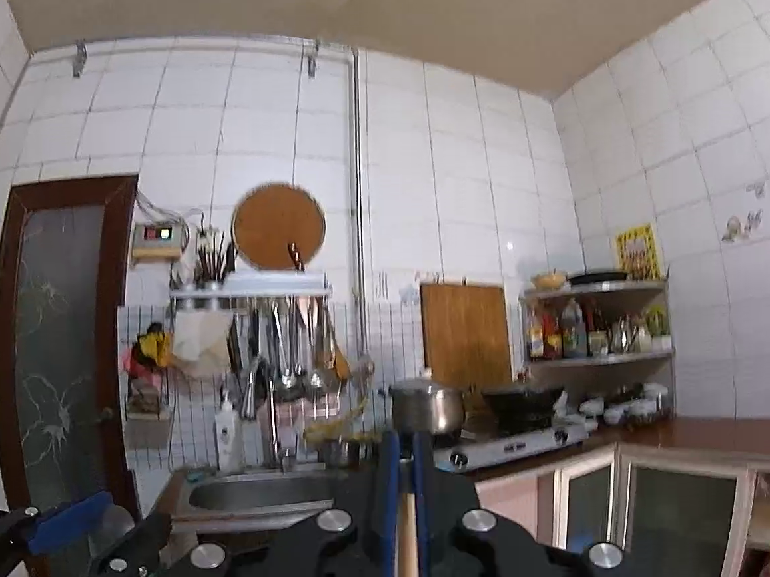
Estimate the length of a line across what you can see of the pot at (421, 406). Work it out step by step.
Actual size ≈ 23.1 cm
Edges: (391, 406), (463, 406)
Size in pixels = 463 − 391 = 72 px
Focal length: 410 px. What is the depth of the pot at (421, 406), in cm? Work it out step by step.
Distance = focal length × actual size ÷ size in pixels = 410 × 23.1 ÷ 72 = 131.5 cm
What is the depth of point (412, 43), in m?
1.75
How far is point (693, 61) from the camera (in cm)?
130.2
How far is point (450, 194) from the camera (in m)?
1.88
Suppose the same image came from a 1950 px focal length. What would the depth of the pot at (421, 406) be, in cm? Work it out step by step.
Distance = focal length × actual size ÷ size in pixels = 1950 × 23.1 ÷ 72 = 625.6 cm
